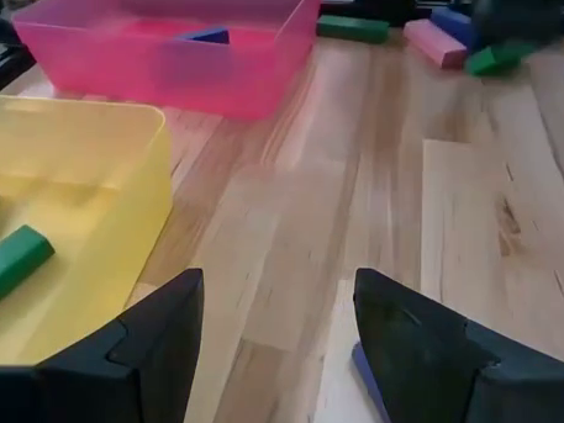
Prompt: Please determine how far apart the point at (401, 163) and the point at (20, 62) are. In mm, please.
Response: Around 403 millimeters.

Prompt: Who's closer to the camera, the point at (562, 173) or the point at (20, 62)?
Response: The point at (562, 173).

Prompt: Of the point at (107, 373) and the point at (84, 273), which one is farther from the camera?
Response: The point at (84, 273).

